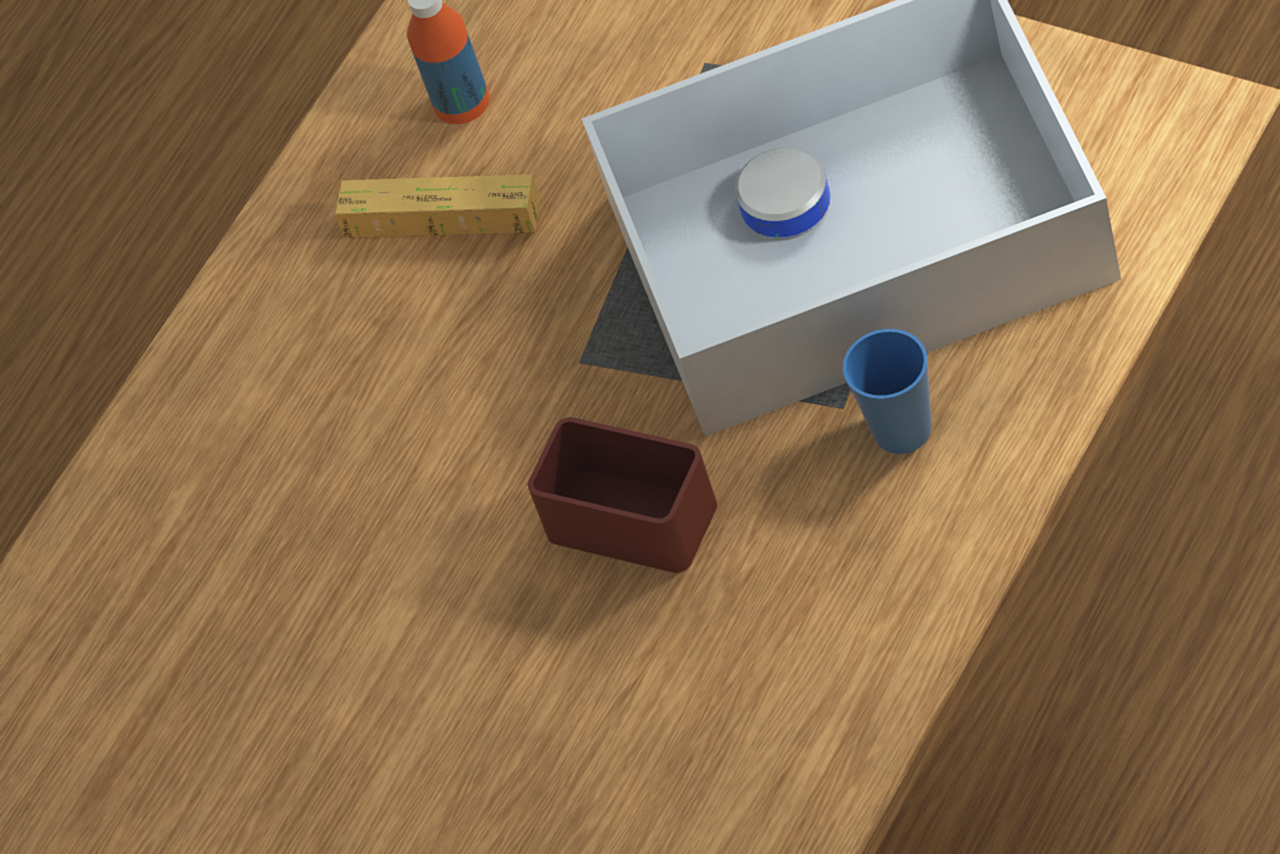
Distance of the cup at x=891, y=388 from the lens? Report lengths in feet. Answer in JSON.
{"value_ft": 13.0}
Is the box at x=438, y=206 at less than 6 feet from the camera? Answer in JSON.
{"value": false}
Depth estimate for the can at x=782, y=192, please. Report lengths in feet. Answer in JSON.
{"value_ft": 13.5}
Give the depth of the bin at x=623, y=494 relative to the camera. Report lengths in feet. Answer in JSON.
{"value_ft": 13.1}
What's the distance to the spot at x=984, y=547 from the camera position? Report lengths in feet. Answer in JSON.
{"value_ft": 12.8}
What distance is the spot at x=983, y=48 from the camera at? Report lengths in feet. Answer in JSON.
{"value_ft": 13.7}
